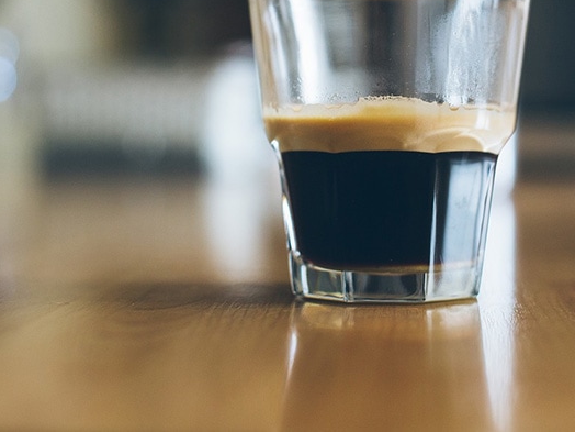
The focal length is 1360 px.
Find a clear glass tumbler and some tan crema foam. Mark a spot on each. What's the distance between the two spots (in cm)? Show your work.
Clear glass tumbler: pixel (387, 130), depth ≈ 32.6 cm
Tan crema foam: pixel (389, 128), depth ≈ 32.6 cm
Difference across the image ≈ 0.1 cm
Depth difference = 32.6 − 32.6 = 0.0 cm
Distance = √(difference across the image² + depth difference²) = √(0.1² + 0.0²) = 0.1 cm
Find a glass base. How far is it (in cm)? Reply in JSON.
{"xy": [383, 283], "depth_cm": 32.0}
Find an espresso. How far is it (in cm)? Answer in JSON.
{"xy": [389, 181], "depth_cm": 32.8}
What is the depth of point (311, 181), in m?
0.335
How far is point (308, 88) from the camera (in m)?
0.329
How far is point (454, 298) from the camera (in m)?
0.325
